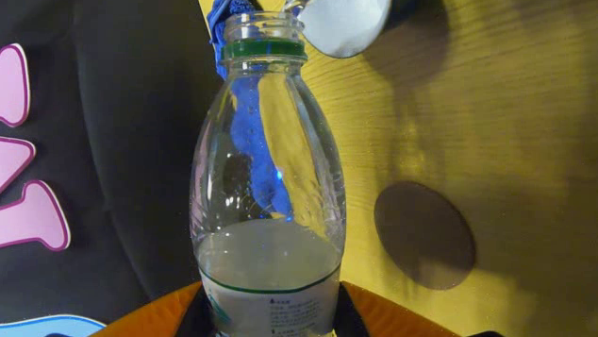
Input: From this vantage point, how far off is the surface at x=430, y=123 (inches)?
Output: 6.1
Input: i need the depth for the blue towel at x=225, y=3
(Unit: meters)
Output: 0.282
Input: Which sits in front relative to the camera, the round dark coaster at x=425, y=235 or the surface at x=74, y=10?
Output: round dark coaster at x=425, y=235
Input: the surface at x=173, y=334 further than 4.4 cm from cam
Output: yep
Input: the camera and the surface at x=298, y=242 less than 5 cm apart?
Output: nope
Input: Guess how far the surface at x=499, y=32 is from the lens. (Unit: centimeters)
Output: 9.4
